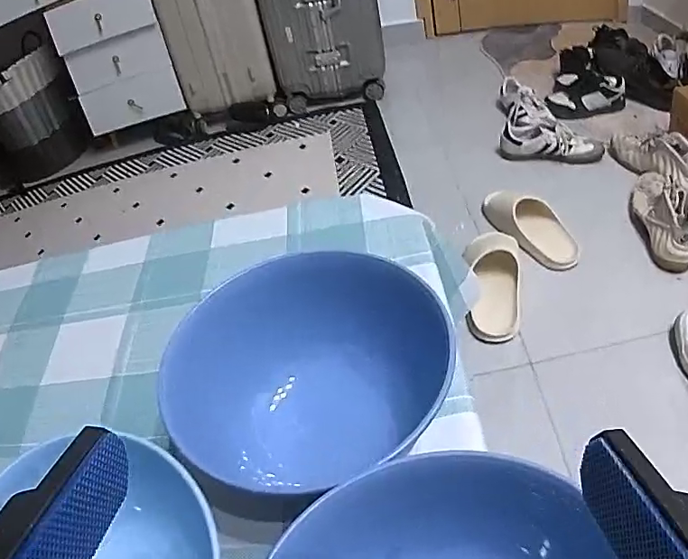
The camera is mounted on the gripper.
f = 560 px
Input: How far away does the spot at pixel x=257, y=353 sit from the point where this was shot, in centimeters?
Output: Close to 40.6 cm.
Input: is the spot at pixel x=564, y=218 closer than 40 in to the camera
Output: No
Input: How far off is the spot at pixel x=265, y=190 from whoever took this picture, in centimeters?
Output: The depth is 159.5 cm.
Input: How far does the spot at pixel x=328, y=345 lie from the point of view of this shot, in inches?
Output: I'd estimate 16.6 in.
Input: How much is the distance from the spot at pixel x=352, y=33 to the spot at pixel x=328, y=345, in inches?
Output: Just about 63.9 in.
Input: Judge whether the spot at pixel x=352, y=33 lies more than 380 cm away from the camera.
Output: No
